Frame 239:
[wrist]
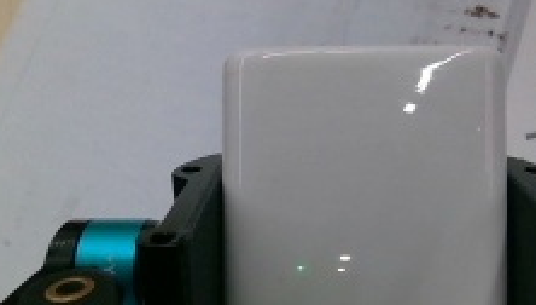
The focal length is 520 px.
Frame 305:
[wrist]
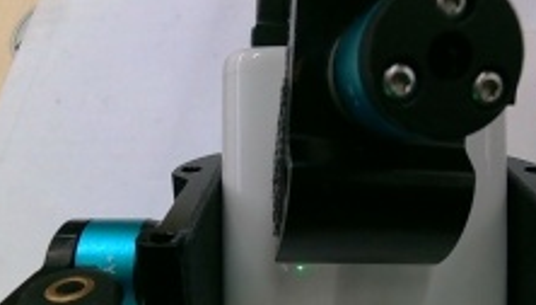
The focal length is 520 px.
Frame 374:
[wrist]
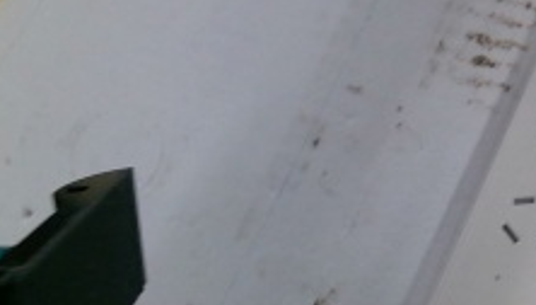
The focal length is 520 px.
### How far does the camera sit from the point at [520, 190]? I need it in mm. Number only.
190

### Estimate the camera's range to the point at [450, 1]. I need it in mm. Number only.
255

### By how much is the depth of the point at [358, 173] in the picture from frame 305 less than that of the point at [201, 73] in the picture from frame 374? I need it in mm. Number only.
189

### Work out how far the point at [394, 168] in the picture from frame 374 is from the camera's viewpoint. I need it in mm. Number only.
233

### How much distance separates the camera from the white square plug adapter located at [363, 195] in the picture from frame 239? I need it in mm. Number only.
87

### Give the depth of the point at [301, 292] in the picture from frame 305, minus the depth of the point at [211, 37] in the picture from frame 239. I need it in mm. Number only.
-208

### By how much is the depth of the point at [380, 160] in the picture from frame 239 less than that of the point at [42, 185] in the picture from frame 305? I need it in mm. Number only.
226

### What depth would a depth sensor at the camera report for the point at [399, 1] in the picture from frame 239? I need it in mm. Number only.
272

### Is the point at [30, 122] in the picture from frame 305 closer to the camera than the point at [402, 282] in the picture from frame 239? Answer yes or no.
no

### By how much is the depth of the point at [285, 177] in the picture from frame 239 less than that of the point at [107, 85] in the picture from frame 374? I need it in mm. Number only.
195

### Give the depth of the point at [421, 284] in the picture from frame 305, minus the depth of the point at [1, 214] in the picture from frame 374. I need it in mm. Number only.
-189

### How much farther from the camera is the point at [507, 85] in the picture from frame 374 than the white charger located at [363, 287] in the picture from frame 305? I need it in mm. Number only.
150

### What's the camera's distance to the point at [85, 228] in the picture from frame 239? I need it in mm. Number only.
87

